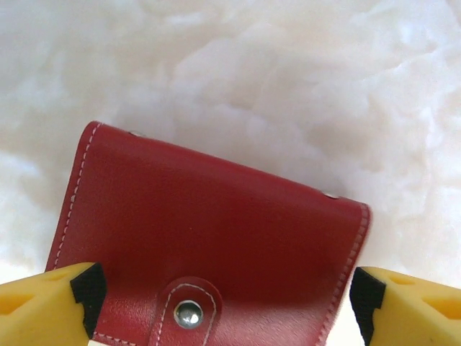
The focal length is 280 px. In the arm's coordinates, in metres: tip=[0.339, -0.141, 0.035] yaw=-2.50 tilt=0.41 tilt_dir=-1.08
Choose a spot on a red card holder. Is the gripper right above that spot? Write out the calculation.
Red card holder: pixel (183, 225)
Spot straight below the gripper: (228, 278)
Error right in the image ≈ -0.015 m
Error up in the image ≈ 0.019 m
Image right, in the arm's axes = (cos(yaw), sin(yaw)) = (cos(-2.50), sin(-2.50)) = (-0.801, -0.598)
Image up, in the arm's axes = (-sin(yaw), cos(yaw)) = (0.598, -0.801)
Move = error right × image right + error up × image up = -0.015 × (-0.801, -0.598) + 0.019 × (0.598, -0.801) = (0.023, -0.006) m
Target = tip + move = (0.339, -0.141) + (0.023, -0.006) = (0.362, -0.147) m
Distance to move = √(0.023² + (-0.006)²) = 0.024 m
Lined up (within 0.02 m)? 0.024 ≥ 0.02, so no
